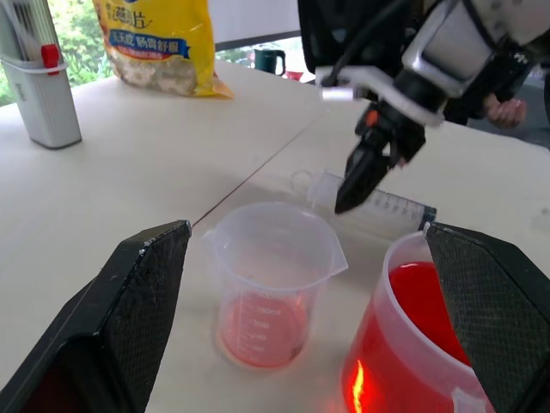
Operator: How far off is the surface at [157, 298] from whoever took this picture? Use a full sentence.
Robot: Measured from the camera, the surface at [157, 298] is 0.076 meters away.
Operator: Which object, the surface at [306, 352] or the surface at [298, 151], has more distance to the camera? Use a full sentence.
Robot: Comparing how far the surface at [306, 352] and the surface at [298, 151] are from the camera, the farther is the surface at [298, 151].
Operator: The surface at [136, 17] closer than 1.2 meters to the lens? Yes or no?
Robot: Yes
